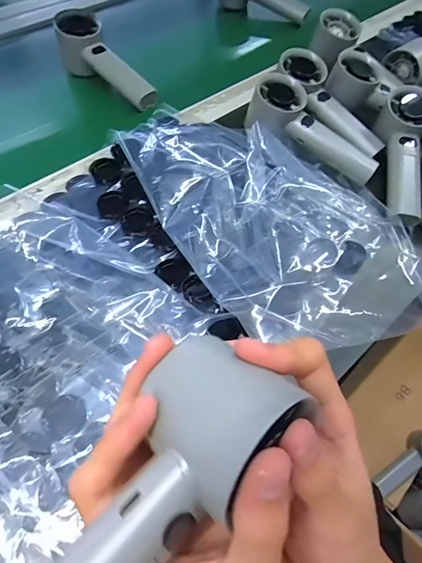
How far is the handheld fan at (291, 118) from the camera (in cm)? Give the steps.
Endpoints: (250, 100), (379, 165)
Physical size ≈ 16.1 cm
Apparent size = sqrt((379 - 250)^2 + (165 - 100)^2) = 144 px
Focal length ≈ 380 px
Depth = focal length * physical size / apparent size = 380 * 16.1 / 144 = 42.5 cm
